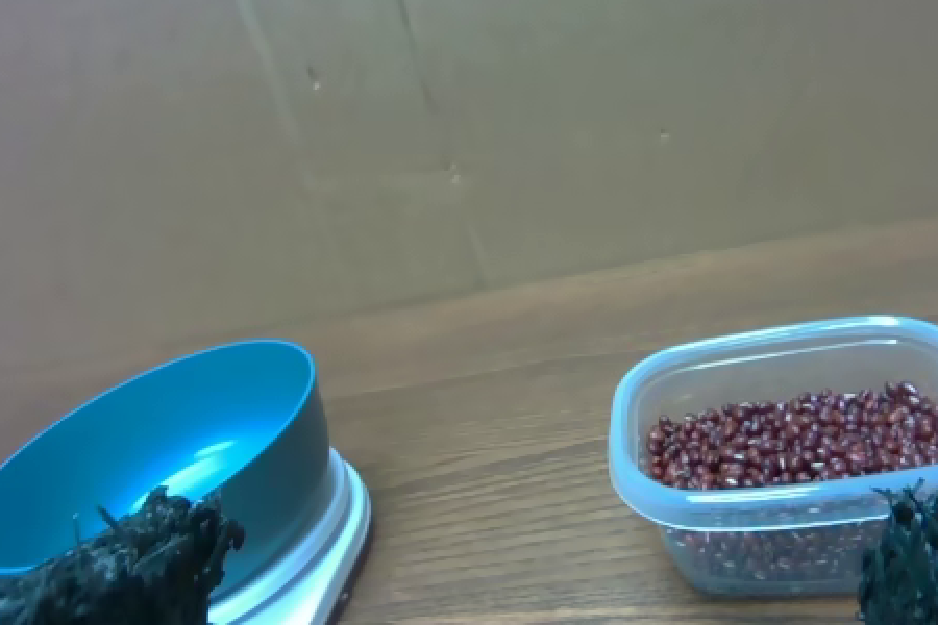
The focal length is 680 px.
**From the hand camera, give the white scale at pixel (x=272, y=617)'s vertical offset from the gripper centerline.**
A correction of 19.6 cm down.

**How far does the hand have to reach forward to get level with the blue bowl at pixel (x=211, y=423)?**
The blue bowl at pixel (x=211, y=423): 26.4 cm.

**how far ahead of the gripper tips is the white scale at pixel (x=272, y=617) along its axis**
About 14.8 cm, forward only.

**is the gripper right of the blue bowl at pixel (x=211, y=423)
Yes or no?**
yes

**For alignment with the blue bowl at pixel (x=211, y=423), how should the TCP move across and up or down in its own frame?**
Move 21.0 cm to the left and 17.1 cm down.

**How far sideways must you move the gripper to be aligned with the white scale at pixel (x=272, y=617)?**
Maybe 13.3 cm to the left.

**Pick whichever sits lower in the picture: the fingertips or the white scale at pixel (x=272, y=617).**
The white scale at pixel (x=272, y=617) is lower in the picture.

